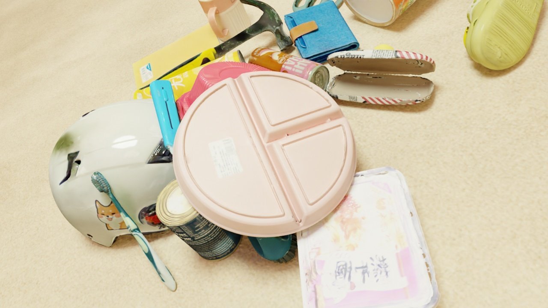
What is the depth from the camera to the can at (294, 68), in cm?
68.1
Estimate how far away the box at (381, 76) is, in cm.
59.2
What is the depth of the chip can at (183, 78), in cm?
73.1
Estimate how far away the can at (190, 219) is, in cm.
51.9
